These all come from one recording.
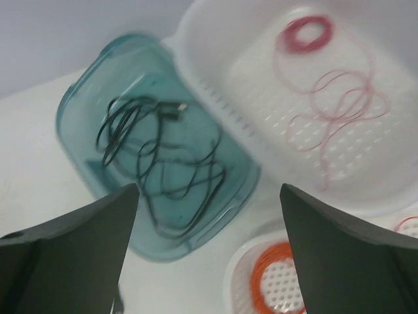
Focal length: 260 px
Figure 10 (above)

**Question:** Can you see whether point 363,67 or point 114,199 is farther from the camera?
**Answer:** The farther one is point 363,67.

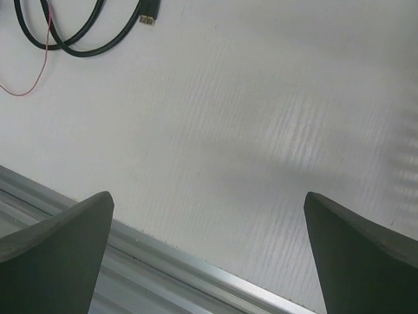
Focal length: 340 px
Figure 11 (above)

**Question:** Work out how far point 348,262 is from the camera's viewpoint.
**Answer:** About 4.0 inches from the camera.

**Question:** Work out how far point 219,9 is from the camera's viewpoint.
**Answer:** The depth is 11.1 inches.

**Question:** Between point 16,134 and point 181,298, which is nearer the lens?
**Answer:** Closer: point 181,298

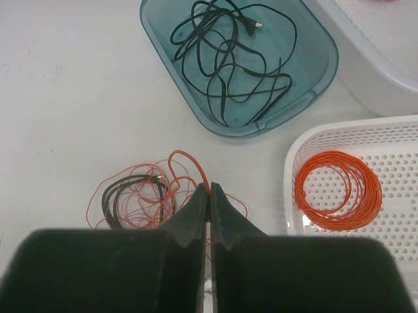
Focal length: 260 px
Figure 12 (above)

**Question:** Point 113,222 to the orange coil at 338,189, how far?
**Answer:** About 16.4 inches apart.

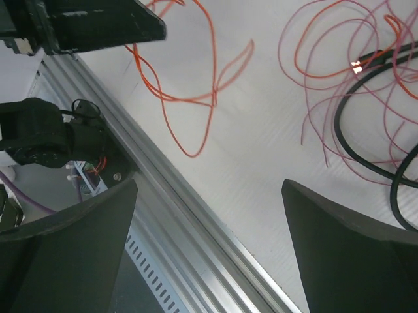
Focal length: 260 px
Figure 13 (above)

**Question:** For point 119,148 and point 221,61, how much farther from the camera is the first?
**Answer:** Point 119,148 is farther by 3.1 inches.

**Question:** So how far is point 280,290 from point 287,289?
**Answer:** Around 0.3 inches, point to point.

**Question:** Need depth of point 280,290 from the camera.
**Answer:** Roughly 11.2 inches from the viewpoint.

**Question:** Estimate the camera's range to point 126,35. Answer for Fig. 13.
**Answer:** Around 7.3 inches.

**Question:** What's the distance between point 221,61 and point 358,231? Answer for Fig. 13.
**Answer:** roughly 11.8 inches

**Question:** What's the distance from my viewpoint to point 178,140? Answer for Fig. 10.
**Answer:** Maybe 18.5 inches.

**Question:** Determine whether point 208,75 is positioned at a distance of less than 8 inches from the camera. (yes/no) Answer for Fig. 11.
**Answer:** no

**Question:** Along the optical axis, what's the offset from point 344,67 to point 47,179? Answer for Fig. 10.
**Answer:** 6.0 inches behind.

